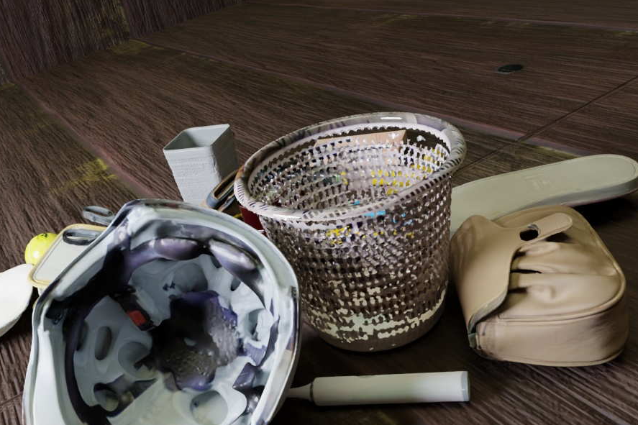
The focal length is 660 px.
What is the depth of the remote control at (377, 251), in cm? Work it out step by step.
Edge pixels: (332, 252), (427, 256)
Actual size across the line of sight ~ 11.8 cm
Size in the image = sqrt((427 - 332)**2 + (256 - 252)**2) = 95 px
Depth = focal length * actual size / size in the image = 660 * 11.8 / 95 = 82.0 cm
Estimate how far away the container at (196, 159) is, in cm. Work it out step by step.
Edge pixels: (178, 133), (206, 198)
Actual size across the line of sight ~ 11.5 cm
Size in the image = sqrt((206 - 178)**2 + (198 - 133)**2) = 71 px
Depth = focal length * actual size / size in the image = 660 * 11.5 / 71 = 106.9 cm
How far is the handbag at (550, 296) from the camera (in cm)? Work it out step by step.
Edge pixels: (454, 284), (626, 284)
Actual size across the line of sight ~ 16.7 cm
Size in the image = 626 - 454 = 172 px
Depth = focal length * actual size / size in the image = 660 * 16.7 / 172 = 64.1 cm
